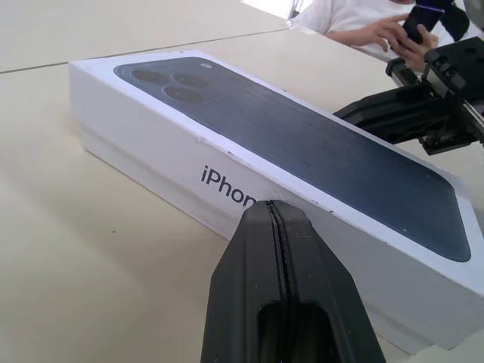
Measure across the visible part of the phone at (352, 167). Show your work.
Physical size ≈ 16.5 cm
Endpoints: (156, 61), (463, 227)
Apparent size = √((463 - 156)² + (227 - 61)²) = 349 px
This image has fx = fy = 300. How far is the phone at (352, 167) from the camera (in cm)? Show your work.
Depth = focal length × physical size / apparent size = 300 × 16.5 / 349 = 14.2 cm
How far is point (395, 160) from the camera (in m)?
0.15
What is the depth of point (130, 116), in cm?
12.1
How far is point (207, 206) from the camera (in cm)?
12.8
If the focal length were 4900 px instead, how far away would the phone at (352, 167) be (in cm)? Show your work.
Depth = focal length × physical size / apparent size = 4900 × 16.5 / 349 = 231.7 cm
